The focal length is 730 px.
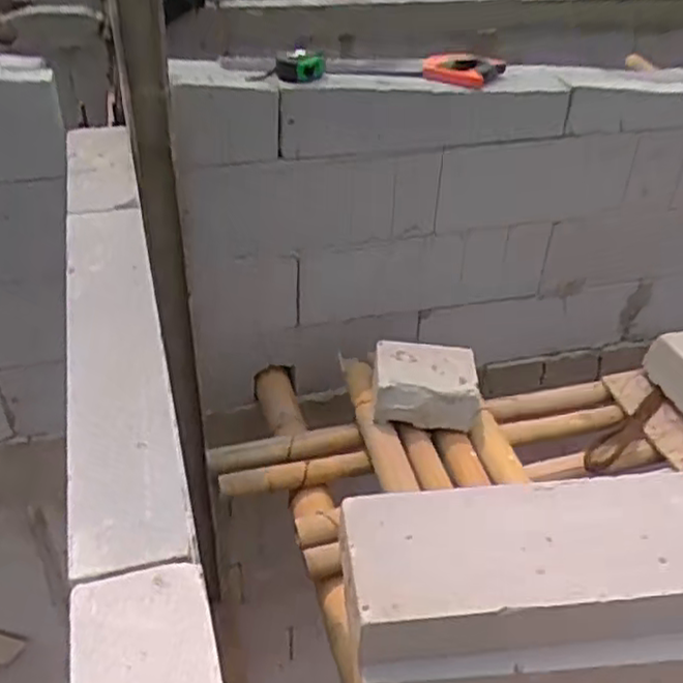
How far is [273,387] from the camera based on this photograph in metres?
1.66

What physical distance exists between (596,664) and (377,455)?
573 millimetres

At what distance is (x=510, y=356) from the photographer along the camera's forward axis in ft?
6.06

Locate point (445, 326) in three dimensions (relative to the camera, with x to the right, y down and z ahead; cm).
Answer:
(24.8, -3.6, 173.7)

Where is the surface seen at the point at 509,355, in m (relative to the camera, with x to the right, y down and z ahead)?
(0.427, 0.035, 1.848)

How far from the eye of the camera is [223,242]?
1.43 metres

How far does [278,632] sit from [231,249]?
134.7 cm

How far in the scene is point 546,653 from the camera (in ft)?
3.13

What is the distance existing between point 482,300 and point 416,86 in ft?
1.78

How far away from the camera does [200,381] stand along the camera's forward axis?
5.562ft

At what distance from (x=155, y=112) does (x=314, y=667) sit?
1.85 metres

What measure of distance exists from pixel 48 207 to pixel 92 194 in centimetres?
25.1

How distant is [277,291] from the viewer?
5.083 ft

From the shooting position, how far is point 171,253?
4.695 feet

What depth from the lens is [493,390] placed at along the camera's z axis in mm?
1921

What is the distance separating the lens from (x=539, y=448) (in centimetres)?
149.3

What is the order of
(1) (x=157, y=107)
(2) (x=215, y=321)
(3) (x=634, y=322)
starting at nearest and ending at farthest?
(1) (x=157, y=107) → (2) (x=215, y=321) → (3) (x=634, y=322)

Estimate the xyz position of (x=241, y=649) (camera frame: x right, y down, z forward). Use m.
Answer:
(-0.305, 0.940, 2.223)

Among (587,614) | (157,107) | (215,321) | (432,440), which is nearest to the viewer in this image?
(587,614)

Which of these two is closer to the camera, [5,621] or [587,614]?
[587,614]

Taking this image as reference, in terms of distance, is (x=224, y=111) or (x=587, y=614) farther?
(x=224, y=111)

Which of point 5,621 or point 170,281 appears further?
point 5,621

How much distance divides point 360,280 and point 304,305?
0.440 ft
